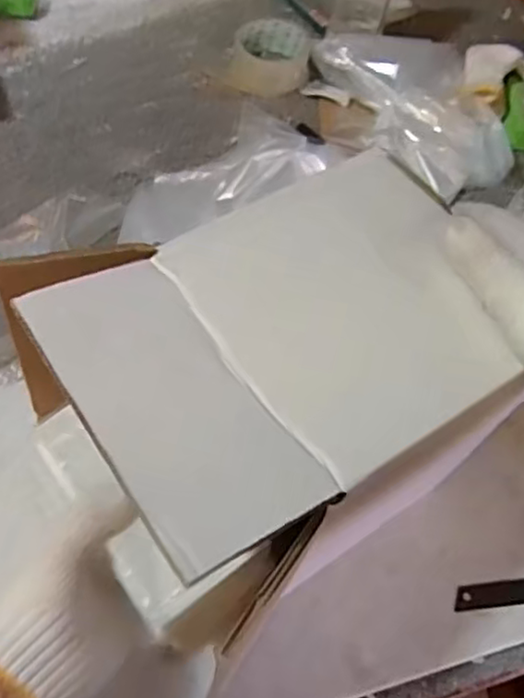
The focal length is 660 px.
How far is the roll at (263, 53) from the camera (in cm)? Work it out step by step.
Edge pixels: (229, 58), (309, 58)
Real span ≈ 9.8 cm
Span in the image = 309 - 229 = 80 px
Distance = focal length * real span / span in the image = 660 * 9.8 / 80 = 80.9 cm
